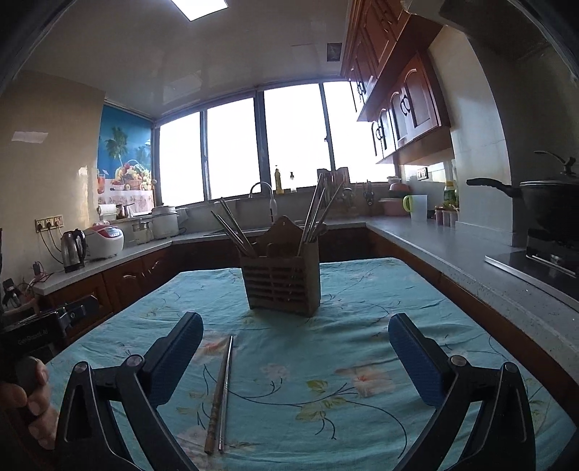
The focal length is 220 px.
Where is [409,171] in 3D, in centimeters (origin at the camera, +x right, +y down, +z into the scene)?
(101.7, -68.2, 170.7)

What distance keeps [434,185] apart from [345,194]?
2.285 ft

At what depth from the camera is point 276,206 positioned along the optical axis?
5.980 ft

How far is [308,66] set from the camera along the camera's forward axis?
63.19 inches

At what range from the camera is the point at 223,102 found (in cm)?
196.2

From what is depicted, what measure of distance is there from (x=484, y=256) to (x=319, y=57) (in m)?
2.019

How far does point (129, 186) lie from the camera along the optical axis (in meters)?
1.743

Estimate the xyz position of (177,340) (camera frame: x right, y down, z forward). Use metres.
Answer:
(-0.049, 0.038, 0.079)

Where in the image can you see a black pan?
(550,208)

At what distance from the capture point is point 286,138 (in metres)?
2.006

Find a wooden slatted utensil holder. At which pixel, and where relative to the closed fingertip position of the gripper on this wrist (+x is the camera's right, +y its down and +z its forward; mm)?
(281, 283), offset (-24, 27, 281)

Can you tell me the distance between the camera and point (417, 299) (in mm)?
393

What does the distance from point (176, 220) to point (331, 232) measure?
146.4 centimetres

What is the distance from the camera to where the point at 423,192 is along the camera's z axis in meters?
1.476

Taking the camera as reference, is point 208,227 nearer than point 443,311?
No

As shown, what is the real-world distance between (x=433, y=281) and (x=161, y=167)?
276.8 cm

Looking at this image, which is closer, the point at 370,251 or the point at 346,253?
the point at 370,251

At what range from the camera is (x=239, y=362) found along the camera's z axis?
28.0 centimetres

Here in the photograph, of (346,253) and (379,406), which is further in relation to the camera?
(346,253)
